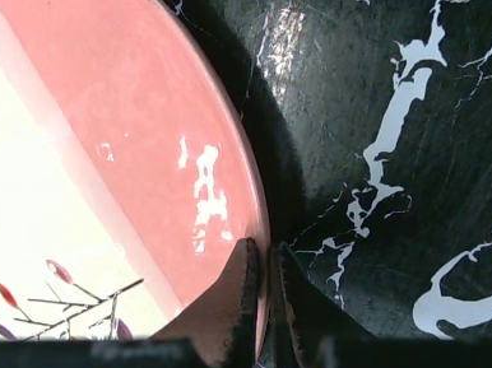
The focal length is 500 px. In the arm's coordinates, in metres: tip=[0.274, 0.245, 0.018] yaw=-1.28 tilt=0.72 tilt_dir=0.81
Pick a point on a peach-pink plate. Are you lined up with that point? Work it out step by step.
Peach-pink plate: at (60, 182)
Where the gripper would land if lowered vertically: (271, 246)
Gap right in the picture ~ -0.077 m
Gap up in the picture ~ 0.015 m
Picture right, in the arm's axes = (cos(yaw), sin(yaw)) = (cos(-1.28), sin(-1.28)) = (0.287, -0.958)
Picture up, in the arm's axes = (-sin(yaw), cos(yaw)) = (0.958, 0.287)
Move = gap right * picture right + gap up * picture up = -0.077 * (0.287, -0.958) + 0.015 * (0.958, 0.287) = (-0.008, 0.078) m
New position = tip + move = (0.274, 0.245) + (-0.008, 0.078) = (0.266, 0.323) m
Length of the move = sqrt((-0.008)**2 + 0.078**2) = 0.078 m
Lined up (within 0.02 m)? 0.078 >= 0.02, so no
